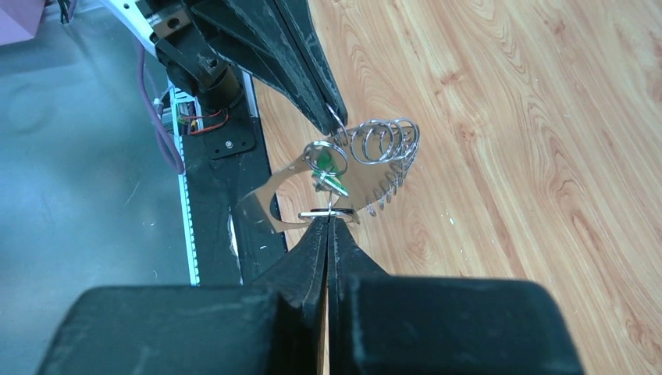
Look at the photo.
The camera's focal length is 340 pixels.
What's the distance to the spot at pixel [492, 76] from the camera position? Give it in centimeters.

about 47.9 cm

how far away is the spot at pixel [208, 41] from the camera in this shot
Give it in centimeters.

about 16.5 cm

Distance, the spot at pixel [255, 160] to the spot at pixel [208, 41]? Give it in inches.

about 12.3 in

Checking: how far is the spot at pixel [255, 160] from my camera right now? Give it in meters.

about 0.473 m

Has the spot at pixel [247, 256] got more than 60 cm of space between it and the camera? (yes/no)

no

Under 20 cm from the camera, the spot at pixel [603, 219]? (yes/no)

no

